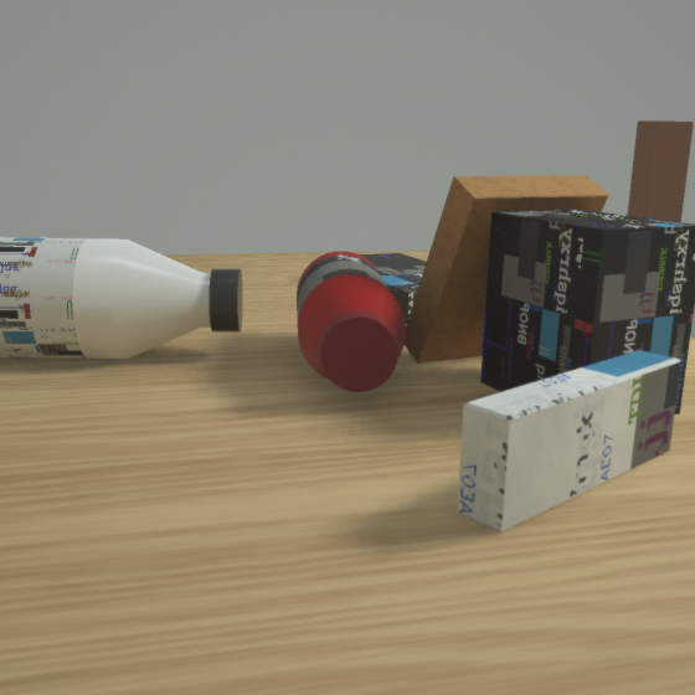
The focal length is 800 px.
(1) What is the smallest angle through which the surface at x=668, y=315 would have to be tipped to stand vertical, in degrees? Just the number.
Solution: 0
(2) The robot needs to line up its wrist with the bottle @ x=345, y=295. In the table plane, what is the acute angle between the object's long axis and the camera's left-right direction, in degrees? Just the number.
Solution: 86
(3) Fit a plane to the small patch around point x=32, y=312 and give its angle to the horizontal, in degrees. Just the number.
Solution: 89
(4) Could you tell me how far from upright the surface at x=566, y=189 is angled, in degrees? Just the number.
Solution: 64
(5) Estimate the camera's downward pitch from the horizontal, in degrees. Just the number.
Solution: 15
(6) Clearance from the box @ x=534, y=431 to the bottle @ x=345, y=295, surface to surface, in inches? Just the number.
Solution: 2.9
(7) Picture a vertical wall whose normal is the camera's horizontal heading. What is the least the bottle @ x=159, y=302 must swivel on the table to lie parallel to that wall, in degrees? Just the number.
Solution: 3
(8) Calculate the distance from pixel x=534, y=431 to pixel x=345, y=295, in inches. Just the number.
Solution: 5.0
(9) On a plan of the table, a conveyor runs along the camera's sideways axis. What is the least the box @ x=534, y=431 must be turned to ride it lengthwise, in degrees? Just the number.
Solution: 41
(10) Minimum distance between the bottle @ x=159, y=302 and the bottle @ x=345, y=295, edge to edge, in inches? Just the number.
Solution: 1.0
